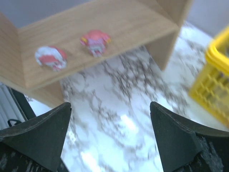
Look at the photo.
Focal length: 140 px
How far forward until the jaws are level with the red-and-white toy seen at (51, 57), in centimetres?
About 13.4 centimetres.
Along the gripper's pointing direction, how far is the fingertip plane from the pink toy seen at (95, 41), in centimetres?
I'd say 15.9 centimetres.
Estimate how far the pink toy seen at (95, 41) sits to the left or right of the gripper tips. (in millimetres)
Approximately 30 millimetres to the left.
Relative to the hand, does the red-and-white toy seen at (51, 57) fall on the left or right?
Left, judging by the image.
